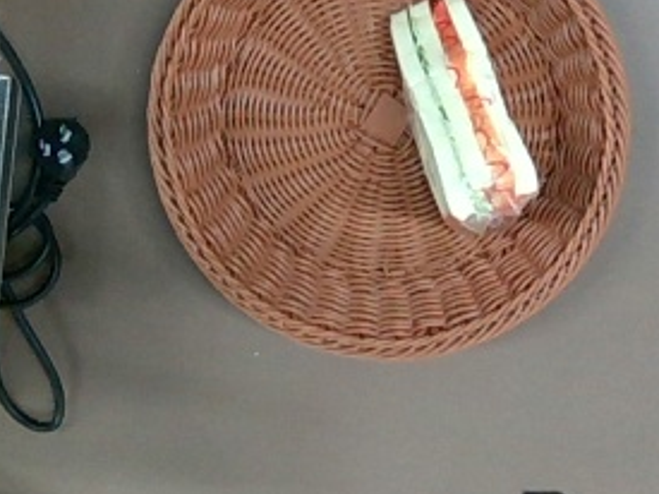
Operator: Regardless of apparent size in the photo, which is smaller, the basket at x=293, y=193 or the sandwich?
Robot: sandwich
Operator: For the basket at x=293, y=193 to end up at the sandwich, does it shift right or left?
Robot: right
